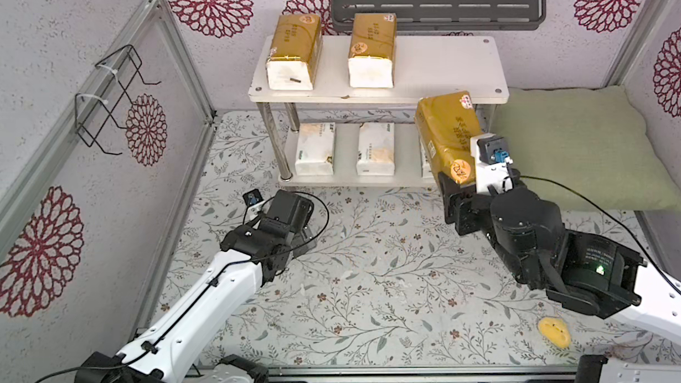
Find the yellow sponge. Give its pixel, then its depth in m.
(558, 332), 0.817 m
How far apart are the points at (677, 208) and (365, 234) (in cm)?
71.7
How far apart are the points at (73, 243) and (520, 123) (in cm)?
100.5
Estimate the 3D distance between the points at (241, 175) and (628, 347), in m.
0.967
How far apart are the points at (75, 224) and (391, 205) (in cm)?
64.7
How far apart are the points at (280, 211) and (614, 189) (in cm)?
74.3
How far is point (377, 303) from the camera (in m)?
0.880
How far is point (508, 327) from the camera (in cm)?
84.6
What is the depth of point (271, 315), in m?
0.862
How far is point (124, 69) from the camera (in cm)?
83.2
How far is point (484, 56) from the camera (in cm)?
87.5
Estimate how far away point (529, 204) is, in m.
0.445
